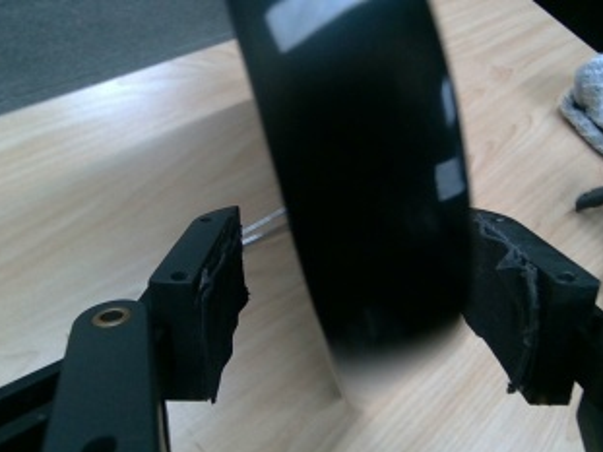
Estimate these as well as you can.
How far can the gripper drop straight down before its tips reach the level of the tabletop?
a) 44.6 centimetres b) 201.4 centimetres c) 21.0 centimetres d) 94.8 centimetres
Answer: c
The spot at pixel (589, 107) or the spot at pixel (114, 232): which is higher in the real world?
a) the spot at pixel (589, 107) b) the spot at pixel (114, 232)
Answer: a
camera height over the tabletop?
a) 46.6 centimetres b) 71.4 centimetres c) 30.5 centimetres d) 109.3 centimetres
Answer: c
